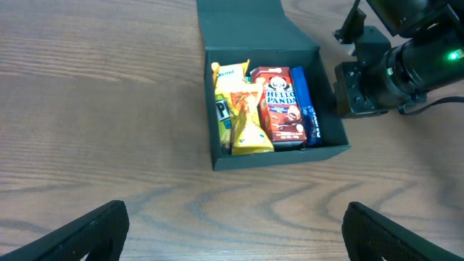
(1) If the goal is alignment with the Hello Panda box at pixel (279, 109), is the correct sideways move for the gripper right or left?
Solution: right
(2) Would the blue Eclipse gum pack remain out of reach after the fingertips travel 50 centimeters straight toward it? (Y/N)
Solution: N
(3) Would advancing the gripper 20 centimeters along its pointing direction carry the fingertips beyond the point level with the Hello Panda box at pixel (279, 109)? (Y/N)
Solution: N
